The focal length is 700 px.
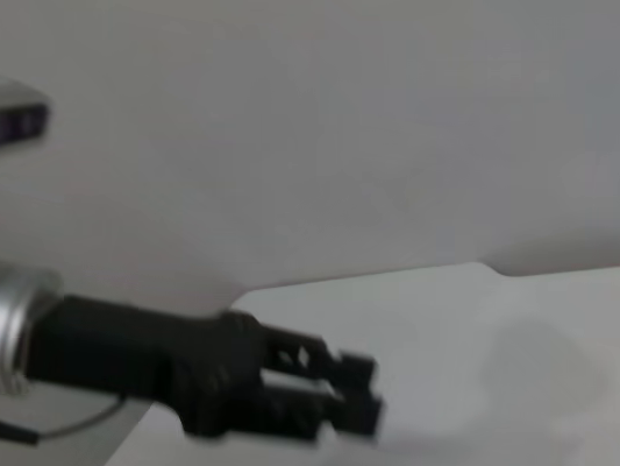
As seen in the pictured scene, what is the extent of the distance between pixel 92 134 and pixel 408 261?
0.36 meters

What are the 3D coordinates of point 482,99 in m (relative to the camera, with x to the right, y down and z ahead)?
(0.118, -0.092, 0.492)

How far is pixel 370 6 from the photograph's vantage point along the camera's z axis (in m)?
0.48

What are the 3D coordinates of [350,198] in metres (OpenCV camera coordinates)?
(0.036, -0.031, 0.631)

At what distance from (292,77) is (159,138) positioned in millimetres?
199

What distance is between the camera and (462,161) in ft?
1.77

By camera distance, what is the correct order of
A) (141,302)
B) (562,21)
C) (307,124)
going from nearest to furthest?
(562,21)
(307,124)
(141,302)

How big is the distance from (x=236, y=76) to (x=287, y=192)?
12.8 centimetres

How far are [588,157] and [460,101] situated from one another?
0.307 feet

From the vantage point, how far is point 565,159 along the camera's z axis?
1.623ft

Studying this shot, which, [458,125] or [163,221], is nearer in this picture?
[458,125]

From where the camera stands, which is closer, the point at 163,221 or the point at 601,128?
the point at 601,128

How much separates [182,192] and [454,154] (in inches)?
12.87

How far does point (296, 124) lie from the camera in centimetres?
59.6

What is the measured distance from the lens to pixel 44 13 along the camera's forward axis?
0.66 metres

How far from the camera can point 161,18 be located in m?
0.59

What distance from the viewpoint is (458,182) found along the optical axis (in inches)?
21.89

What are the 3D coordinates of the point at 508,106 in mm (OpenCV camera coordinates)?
(135, -86, 486)

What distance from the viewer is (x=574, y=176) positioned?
501 mm

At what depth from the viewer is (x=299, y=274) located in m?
0.76

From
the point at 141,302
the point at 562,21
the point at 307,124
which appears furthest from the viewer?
the point at 141,302

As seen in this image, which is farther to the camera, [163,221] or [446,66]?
[163,221]

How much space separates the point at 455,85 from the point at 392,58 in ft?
0.16
